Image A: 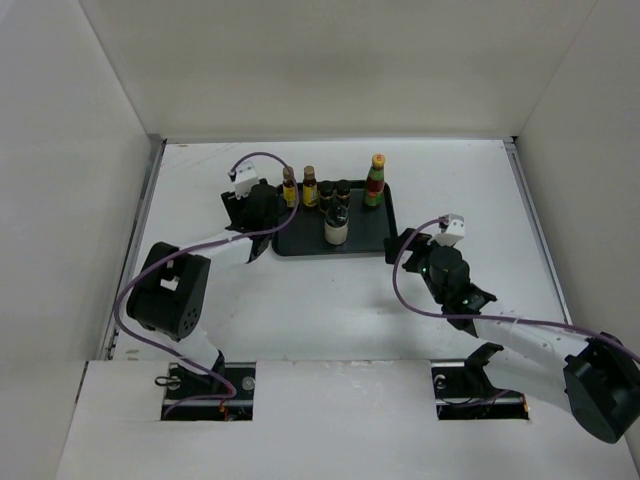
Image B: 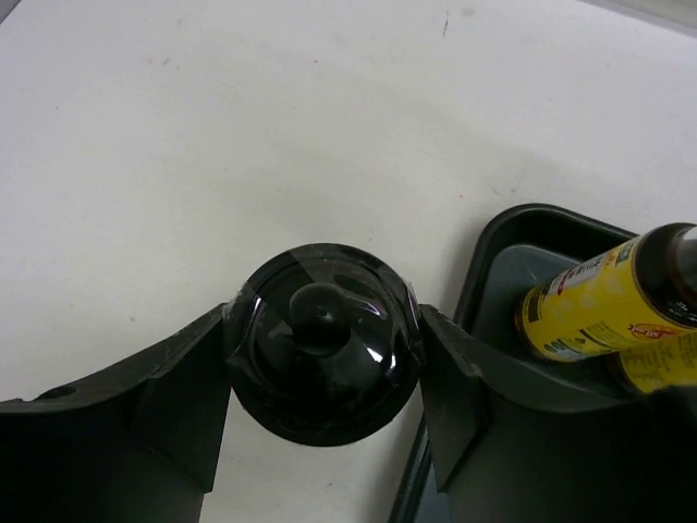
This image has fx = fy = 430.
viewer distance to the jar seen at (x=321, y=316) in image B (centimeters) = 10.2
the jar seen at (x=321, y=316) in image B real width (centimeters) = 5.7
